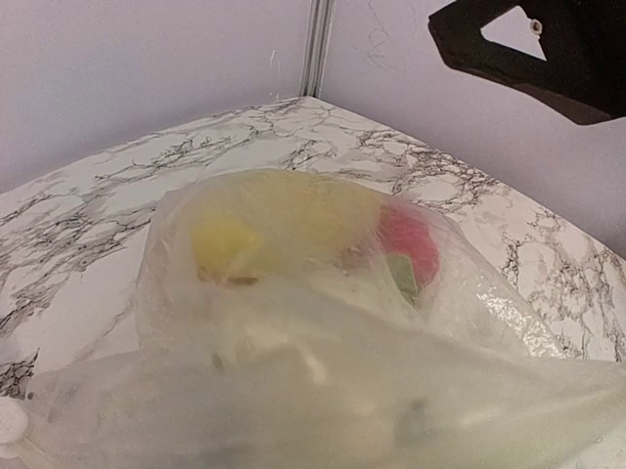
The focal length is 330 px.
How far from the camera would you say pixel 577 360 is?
22.2 centimetres

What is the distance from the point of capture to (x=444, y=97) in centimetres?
51.4

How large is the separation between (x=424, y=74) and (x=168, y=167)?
1.484 feet

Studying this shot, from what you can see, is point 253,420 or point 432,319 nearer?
point 253,420

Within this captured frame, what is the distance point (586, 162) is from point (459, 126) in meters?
0.230

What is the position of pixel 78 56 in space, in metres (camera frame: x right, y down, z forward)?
(-0.315, -0.242, 0.305)

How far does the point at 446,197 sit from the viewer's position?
1.310 feet

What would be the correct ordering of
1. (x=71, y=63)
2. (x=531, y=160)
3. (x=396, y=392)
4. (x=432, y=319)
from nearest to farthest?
(x=396, y=392), (x=432, y=319), (x=71, y=63), (x=531, y=160)

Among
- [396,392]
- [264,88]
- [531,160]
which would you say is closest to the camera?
[396,392]

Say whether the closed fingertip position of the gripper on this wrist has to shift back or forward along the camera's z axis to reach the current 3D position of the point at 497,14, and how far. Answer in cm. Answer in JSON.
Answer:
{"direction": "back", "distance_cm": 2.0}

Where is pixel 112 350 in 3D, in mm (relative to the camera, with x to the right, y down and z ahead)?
(-139, 74, 185)

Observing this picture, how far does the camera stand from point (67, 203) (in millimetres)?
291

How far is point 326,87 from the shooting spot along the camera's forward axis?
668 millimetres

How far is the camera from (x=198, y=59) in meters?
0.453

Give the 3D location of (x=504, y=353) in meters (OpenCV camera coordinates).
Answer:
(0.142, 0.086, 0.217)

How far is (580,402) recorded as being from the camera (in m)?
0.183

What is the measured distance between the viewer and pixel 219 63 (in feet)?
1.604

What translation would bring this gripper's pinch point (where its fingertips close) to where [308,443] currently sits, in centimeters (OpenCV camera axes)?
(-0.7, 5.8, 6.5)

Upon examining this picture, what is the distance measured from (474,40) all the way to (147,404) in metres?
0.229

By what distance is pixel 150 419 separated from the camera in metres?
0.156

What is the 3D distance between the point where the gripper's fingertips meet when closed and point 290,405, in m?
0.091

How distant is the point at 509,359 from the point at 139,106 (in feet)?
1.805

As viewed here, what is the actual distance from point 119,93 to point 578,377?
24.81 inches

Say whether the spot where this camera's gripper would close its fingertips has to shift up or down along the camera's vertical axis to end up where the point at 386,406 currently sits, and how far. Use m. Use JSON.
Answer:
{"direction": "down", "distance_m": 0.049}

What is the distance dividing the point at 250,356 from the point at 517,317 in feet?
0.744

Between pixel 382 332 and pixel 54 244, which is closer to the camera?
pixel 382 332

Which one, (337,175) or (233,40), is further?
(233,40)
